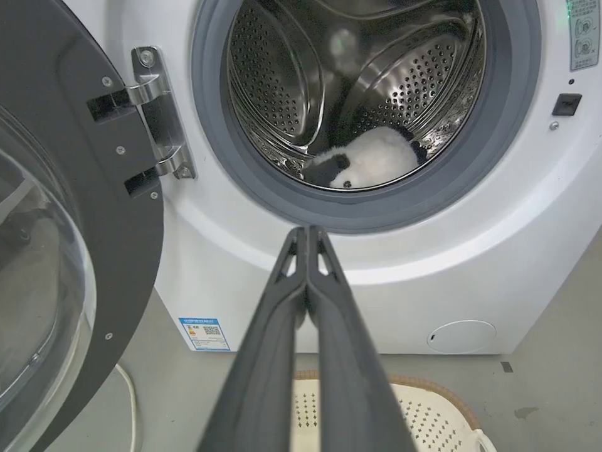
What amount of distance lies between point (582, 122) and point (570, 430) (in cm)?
50.9

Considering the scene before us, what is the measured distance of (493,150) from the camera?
1.099 feet

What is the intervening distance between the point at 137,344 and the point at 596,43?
0.860 metres

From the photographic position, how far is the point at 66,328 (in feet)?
0.882

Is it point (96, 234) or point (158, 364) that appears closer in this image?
point (96, 234)

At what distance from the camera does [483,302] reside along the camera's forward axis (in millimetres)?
459

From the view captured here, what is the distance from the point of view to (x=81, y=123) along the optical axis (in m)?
0.266

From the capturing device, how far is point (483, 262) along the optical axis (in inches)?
16.11

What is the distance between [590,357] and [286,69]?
77.1cm

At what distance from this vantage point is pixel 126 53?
31.6 centimetres

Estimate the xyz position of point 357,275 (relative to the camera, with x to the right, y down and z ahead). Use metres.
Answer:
(0.084, 0.074, 0.457)

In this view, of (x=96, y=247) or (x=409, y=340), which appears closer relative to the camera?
(x=96, y=247)

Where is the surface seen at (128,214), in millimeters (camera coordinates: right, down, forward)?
(-176, -12, 321)

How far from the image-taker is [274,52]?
0.397 m

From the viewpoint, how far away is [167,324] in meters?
0.699

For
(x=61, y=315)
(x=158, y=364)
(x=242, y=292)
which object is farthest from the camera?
(x=158, y=364)

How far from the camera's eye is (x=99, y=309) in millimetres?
319

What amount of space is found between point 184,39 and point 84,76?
99 mm

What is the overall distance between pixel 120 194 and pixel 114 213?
20 mm

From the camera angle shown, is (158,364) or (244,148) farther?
(158,364)

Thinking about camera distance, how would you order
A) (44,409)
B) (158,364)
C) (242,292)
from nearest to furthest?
(44,409)
(242,292)
(158,364)

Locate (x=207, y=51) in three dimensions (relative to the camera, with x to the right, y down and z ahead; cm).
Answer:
(-9.1, -17.1, 31.1)

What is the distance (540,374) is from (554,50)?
56.6 centimetres
